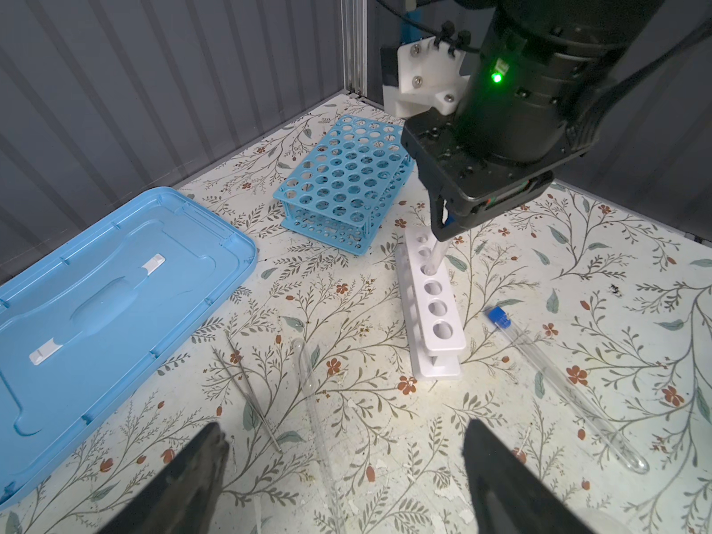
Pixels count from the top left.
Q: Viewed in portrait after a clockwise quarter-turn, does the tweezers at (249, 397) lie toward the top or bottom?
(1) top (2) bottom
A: 1
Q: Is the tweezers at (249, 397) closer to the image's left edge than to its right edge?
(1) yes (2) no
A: 1
